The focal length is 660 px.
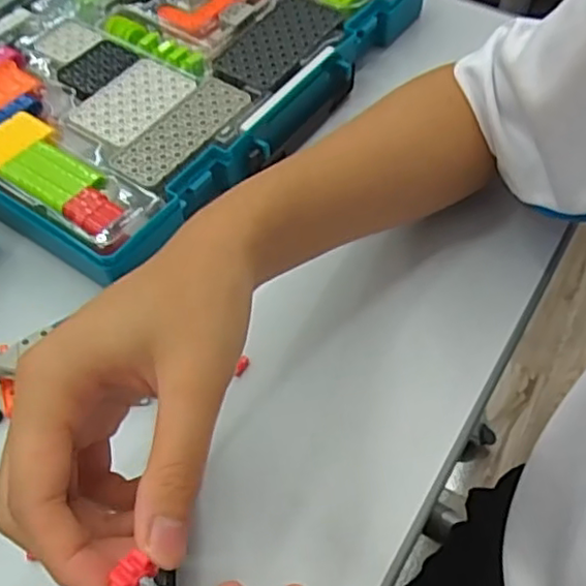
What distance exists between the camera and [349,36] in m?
0.49

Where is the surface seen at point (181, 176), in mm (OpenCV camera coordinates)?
(-68, -70, 412)

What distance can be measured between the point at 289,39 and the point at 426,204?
18.3 centimetres

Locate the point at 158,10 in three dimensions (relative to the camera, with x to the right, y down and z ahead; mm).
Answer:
(-99, -207, 507)

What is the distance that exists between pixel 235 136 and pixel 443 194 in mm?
142

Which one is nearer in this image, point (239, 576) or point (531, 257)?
point (239, 576)

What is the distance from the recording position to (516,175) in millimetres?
372

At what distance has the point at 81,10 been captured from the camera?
507 millimetres

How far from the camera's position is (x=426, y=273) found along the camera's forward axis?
417 mm

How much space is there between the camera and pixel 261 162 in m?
0.44

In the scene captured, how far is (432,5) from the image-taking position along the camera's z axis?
1.867 feet

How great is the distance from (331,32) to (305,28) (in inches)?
0.74

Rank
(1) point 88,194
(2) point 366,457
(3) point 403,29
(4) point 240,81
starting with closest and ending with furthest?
1. (2) point 366,457
2. (1) point 88,194
3. (4) point 240,81
4. (3) point 403,29

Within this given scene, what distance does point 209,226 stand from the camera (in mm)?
260

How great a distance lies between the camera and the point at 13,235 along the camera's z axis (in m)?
0.43

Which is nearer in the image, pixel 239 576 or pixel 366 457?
pixel 239 576

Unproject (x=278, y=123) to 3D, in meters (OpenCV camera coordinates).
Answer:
(-0.009, -0.112, 0.452)

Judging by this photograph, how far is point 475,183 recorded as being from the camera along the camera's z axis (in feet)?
1.33

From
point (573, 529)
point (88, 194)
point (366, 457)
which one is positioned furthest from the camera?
point (88, 194)

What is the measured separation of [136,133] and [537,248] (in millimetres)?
266

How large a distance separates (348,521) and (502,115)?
0.767ft

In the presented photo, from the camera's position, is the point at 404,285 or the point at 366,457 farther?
the point at 404,285

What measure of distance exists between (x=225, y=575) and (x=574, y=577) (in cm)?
16.0
